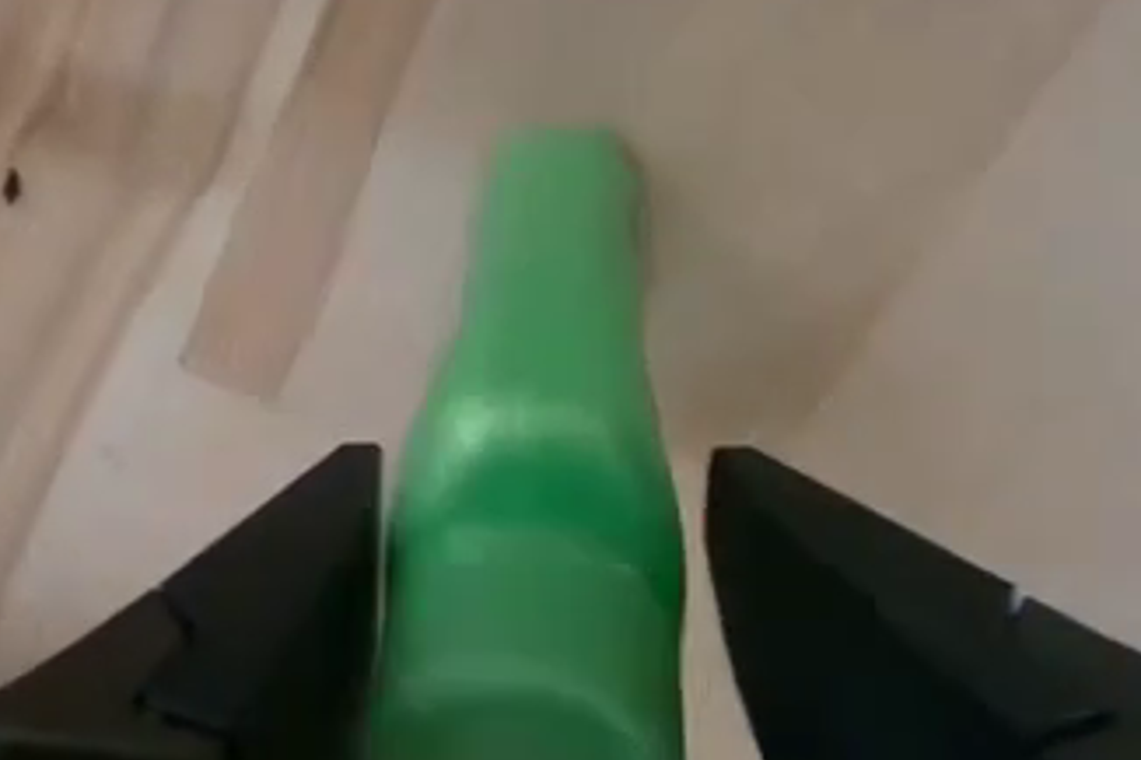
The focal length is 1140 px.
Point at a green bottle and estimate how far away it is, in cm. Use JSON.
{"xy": [523, 733], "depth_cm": 7.3}
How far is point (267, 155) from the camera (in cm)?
16.5
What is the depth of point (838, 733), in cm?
7.5
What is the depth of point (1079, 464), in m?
0.17
